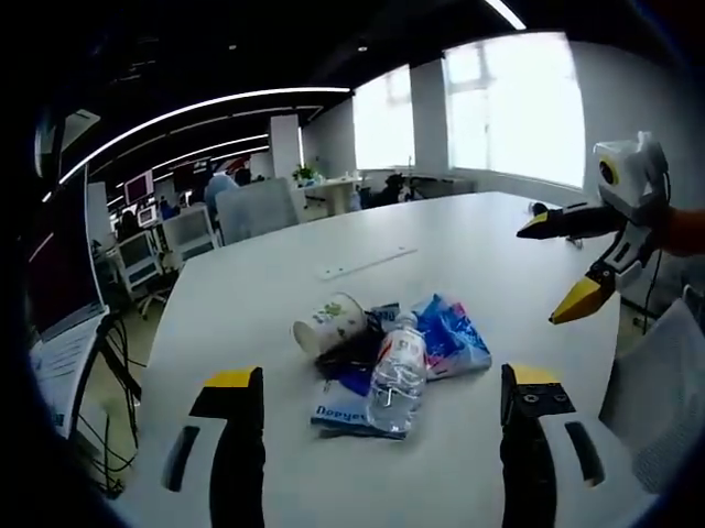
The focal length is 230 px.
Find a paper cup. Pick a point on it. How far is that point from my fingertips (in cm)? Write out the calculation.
Where the fingertips would meet: at (370, 360), depth ≈ 12.4 cm
Paper cup: at (327, 325), depth ≈ 27.3 cm
Forward = object depth - fingertip depth = 27.3 - 12.4 = 14.9 cm
Right of the fingertips ≈ -5.5 cm
Down from the fingertips ≈ 1.5 cm
Total distance = sqrt(forward^2 + right^2 + down^2) = sqrt(14.9^2 + (-5.5)^2 + 1.5^2) = 16.0 cm
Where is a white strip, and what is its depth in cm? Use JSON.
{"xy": [369, 260], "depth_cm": 61.4}
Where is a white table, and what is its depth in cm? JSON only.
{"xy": [462, 252], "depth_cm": 62.7}
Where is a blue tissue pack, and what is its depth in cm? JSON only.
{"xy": [448, 338], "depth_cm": 28.5}
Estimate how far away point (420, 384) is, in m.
0.220
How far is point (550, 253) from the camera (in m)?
0.590
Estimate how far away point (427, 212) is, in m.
1.066
